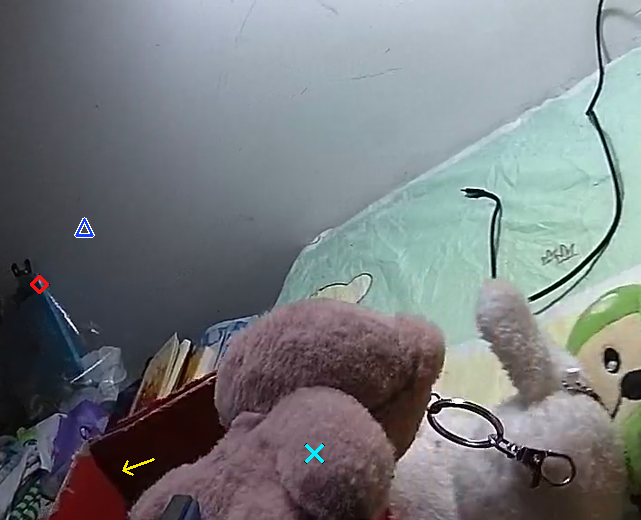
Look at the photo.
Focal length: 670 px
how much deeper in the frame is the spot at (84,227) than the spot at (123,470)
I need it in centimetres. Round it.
46 cm
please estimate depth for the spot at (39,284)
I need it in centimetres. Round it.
105 cm
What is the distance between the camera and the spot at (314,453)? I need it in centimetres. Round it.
13 cm
